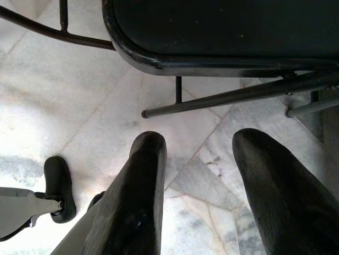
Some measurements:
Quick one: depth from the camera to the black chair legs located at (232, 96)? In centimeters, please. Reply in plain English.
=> The black chair legs located at (232, 96) sit about 35.2 centimeters away.
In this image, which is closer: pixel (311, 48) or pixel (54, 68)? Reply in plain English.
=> Pixel (311, 48), it seems.
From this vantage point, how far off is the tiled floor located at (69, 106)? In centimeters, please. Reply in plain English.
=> 64.5 centimeters from the camera.
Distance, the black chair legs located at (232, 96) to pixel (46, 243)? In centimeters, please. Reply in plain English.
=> About 68.8 centimeters, straight-line.
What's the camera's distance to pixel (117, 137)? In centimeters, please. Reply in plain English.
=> About 64.7 centimeters.
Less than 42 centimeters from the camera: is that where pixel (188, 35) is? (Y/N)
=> Y
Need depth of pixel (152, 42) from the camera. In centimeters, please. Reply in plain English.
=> 22.9 centimeters, roughly.
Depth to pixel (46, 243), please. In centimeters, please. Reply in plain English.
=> The depth is 64.3 centimeters.
